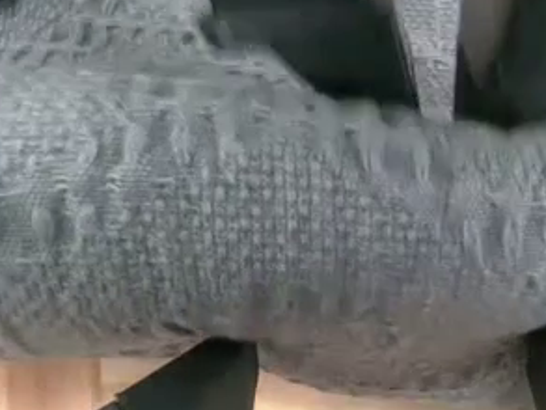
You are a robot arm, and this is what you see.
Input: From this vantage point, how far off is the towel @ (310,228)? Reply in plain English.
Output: 8.3cm from the camera.
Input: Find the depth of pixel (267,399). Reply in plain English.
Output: 13.4cm.
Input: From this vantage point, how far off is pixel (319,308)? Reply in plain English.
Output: Maybe 8.6cm.
